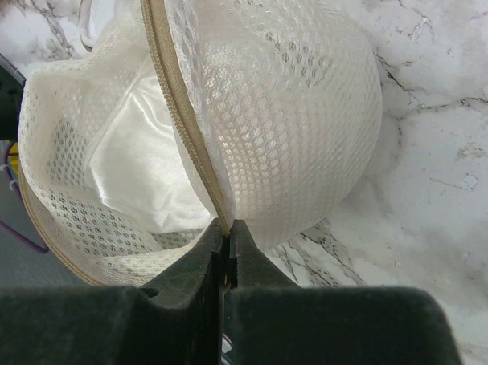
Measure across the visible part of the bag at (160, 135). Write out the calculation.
True size ≈ 17.7 cm
Edges: (19, 135), (376, 135)
Apparent size = 376 − 19 = 357 px
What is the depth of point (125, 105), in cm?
19.6
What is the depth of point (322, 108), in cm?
13.3
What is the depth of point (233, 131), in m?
0.12
